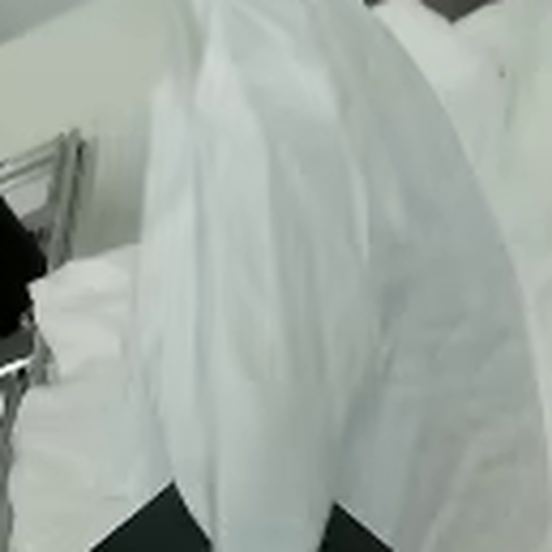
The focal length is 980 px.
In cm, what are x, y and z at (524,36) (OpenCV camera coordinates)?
(16.2, -15.6, 67.0)

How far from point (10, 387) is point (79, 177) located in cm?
24.2

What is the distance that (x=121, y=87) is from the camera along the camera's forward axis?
94.5 centimetres

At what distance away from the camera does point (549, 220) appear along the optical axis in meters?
0.519

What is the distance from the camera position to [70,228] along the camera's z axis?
0.788m

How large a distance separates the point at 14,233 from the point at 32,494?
25.9 centimetres

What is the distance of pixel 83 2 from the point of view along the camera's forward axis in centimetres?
118.7

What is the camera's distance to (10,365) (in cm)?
67.9

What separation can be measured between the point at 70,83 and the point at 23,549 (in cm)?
63.9

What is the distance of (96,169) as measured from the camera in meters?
0.848

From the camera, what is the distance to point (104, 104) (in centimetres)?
93.5

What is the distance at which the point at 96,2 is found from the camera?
116.0cm

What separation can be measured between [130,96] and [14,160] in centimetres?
12.2

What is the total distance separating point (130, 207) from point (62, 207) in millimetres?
68

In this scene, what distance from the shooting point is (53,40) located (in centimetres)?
112.9

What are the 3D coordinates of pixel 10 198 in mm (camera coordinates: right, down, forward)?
(-236, -69, 875)

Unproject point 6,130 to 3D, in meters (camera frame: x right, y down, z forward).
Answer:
(-0.273, -0.147, 1.003)
